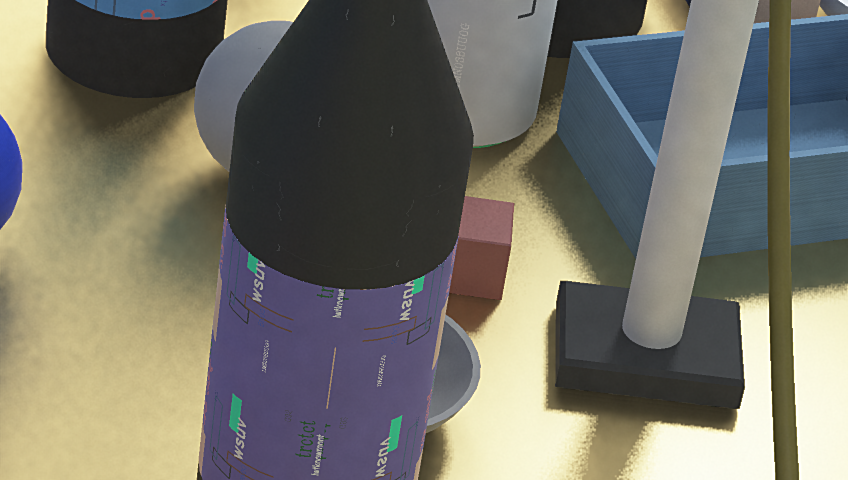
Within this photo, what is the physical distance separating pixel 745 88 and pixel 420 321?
0.375 metres

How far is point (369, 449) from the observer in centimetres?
100.5

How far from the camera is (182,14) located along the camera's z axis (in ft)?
4.139

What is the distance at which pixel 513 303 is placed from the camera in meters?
1.204

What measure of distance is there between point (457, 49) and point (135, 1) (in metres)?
0.134

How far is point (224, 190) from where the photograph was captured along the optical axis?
123.9 centimetres

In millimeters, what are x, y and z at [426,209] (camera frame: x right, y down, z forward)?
(1, -9, 949)

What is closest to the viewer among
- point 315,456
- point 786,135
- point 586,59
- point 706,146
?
point 786,135

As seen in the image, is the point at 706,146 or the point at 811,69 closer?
the point at 706,146

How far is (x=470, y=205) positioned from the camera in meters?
1.204

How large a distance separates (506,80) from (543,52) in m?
0.022

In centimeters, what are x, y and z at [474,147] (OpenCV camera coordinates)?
(2.1, -3.9, 128.1)

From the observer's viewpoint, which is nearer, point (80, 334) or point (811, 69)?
point (80, 334)

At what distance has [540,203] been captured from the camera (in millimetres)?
1258

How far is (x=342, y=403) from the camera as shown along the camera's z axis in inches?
38.88

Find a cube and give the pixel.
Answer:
(483, 248)

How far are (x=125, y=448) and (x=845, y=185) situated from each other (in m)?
0.327

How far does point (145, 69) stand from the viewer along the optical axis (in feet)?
4.176
